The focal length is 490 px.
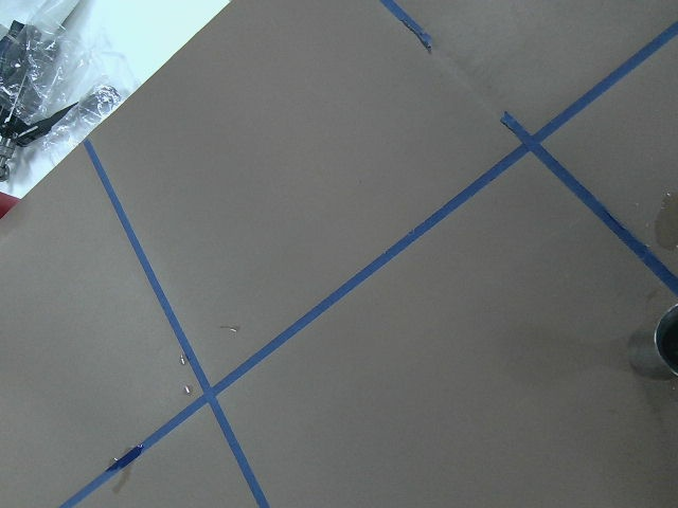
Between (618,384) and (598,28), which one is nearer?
(618,384)

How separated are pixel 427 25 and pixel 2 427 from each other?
2.256 ft

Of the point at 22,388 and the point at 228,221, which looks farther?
the point at 22,388

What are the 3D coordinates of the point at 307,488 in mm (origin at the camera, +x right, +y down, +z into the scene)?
(-29, 215, 456)

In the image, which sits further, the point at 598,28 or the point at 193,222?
the point at 193,222

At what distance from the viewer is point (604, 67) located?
44.2cm

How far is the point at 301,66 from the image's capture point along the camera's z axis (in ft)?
1.845

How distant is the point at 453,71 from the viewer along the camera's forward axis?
49.3 cm

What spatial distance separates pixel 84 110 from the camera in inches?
31.28

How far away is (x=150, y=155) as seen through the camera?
0.615 m

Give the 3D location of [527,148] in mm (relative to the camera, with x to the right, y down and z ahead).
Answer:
(172, -99, 451)

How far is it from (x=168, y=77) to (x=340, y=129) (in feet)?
0.861

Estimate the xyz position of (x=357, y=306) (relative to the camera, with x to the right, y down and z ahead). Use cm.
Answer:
(1.7, 4.8, 47.7)

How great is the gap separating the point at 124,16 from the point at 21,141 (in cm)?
27.6

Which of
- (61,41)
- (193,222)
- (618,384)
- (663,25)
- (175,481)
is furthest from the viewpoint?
(61,41)

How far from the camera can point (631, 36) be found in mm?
439

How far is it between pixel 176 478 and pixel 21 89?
2.294ft

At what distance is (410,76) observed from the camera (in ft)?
1.672

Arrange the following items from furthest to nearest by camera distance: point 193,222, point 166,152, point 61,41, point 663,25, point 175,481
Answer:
point 61,41, point 166,152, point 193,222, point 175,481, point 663,25

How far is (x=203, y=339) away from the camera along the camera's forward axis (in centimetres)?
53.0

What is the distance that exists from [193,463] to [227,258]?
21.4 cm

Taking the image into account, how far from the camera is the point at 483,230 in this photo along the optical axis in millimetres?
449

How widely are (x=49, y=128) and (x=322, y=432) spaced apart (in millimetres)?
690
